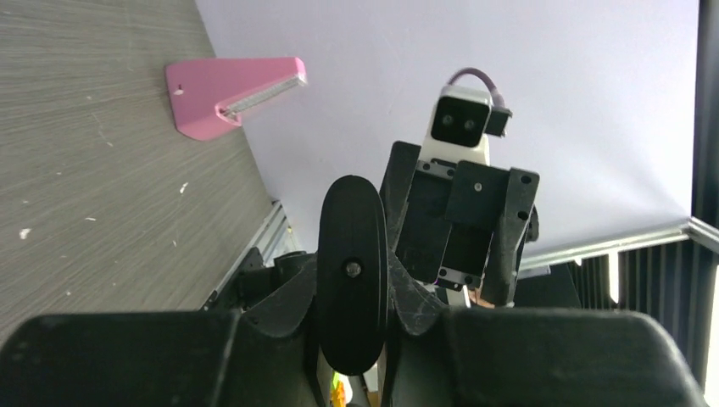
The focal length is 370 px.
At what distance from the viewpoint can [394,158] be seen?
11.02 inches

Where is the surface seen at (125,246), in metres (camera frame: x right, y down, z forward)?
(-0.258, 0.046, 0.401)

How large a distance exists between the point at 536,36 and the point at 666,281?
2904mm

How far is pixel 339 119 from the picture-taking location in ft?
2.599

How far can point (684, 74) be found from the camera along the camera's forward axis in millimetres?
725

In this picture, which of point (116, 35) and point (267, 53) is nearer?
point (116, 35)

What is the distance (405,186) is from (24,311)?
315mm

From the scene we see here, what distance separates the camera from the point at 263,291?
1.917 feet

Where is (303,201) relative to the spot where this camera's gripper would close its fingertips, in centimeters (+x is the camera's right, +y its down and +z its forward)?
(-13.1, -2.5, 72.1)

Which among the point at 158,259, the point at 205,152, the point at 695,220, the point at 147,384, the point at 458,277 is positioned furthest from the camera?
the point at 695,220

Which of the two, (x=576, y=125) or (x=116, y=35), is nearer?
(x=116, y=35)

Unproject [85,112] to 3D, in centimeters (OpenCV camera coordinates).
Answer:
(-29.3, -9.8, 38.7)

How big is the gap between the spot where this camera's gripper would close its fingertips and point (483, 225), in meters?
0.163

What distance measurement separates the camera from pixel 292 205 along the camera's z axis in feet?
2.878

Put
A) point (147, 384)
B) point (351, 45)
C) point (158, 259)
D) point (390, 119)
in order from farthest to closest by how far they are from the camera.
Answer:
1. point (390, 119)
2. point (351, 45)
3. point (158, 259)
4. point (147, 384)

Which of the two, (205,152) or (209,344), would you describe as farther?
(205,152)

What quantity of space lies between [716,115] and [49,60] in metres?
2.960

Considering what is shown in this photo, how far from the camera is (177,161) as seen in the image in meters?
0.526

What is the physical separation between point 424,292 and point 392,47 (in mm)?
728

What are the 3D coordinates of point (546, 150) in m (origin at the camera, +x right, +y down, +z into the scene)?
(0.409, -0.118, 0.797)

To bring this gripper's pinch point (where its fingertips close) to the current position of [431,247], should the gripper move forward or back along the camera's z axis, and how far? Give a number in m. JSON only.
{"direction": "forward", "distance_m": 0.132}

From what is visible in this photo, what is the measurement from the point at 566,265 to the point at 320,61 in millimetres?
843

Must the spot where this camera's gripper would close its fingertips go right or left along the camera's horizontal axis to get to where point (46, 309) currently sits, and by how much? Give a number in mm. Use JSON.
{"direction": "left", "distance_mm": 260}

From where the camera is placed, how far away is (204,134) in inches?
22.80

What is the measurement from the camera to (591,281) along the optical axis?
3637mm

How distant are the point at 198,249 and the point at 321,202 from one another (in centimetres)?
37.9

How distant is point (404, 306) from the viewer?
3.23 inches
